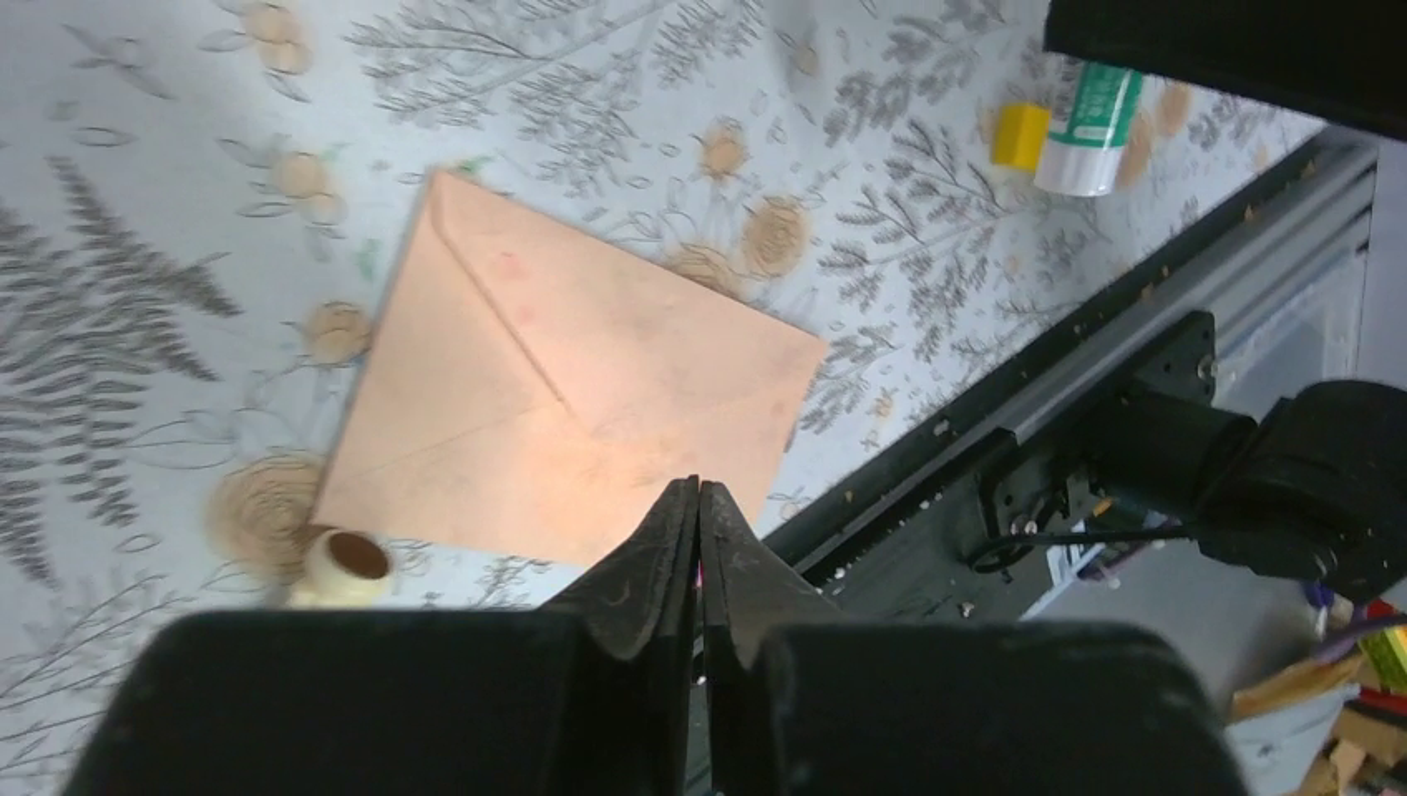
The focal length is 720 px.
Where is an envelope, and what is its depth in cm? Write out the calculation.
Position in the image: (573, 380)
Endpoints: (521, 555), (631, 256)
Apparent size = √((631 − 521)² + (555 − 256)²) = 319 px
Actual size ≈ 11.0 cm
Depth = focal length × actual size ÷ apparent size = 720 × 11.0 ÷ 319 = 24.8 cm
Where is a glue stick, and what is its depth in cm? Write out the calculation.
Position in the image: (1097, 103)
Endpoints: (1051, 121), (1125, 139)
Apparent size = √((1125 − 1051)² + (139 − 121)²) = 76 px
Actual size ≈ 1.9 cm
Depth = focal length × actual size ÷ apparent size = 720 × 1.9 ÷ 76 = 18.0 cm
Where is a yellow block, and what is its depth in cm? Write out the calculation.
Position in the image: (1022, 120)
Endpoints: (1013, 166), (1027, 104)
Apparent size = √((1027 − 1013)² + (166 − 104)²) = 64 px
Actual size ≈ 2.6 cm
Depth = focal length × actual size ÷ apparent size = 720 × 2.6 ÷ 64 = 29.2 cm
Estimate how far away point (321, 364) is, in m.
0.205
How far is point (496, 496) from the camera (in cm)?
23.9
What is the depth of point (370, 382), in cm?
21.2
